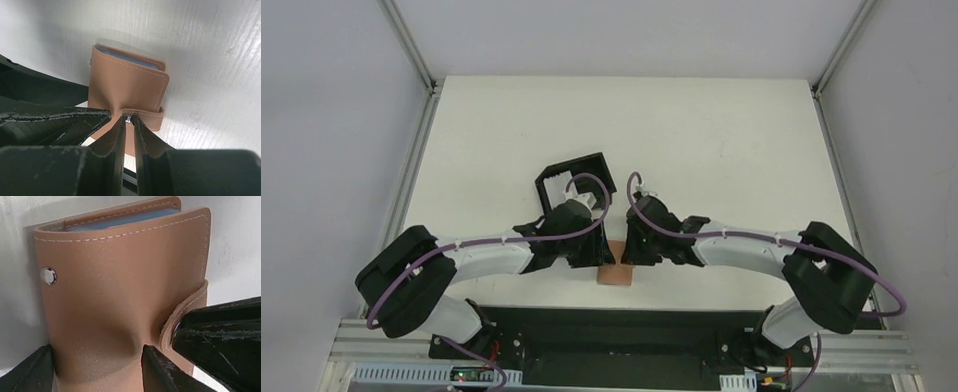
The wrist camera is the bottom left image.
(1) I need the actual distance from the closed card holder at (x=120, y=316) to the surface at (x=26, y=248), not the on-screen one. (Unit: m)
Solution: 0.045 m.
(2) Roughly how far is the surface at (x=29, y=378) from the surface at (x=127, y=252) in the actual scene, in m?
Solution: 0.058 m.
(3) Depth-wise, the surface at (x=29, y=378) or the closed card holder at (x=120, y=316): which comes first?
Solution: The surface at (x=29, y=378).
(4) Based on this photo, what's the distance between the surface at (x=51, y=330) and the surface at (x=43, y=325), in m?
Solution: 0.007 m.
(5) Not the pixel distance, the real one: how far is the surface at (x=21, y=214) from the surface at (x=68, y=293), in m?
Solution: 0.033 m.
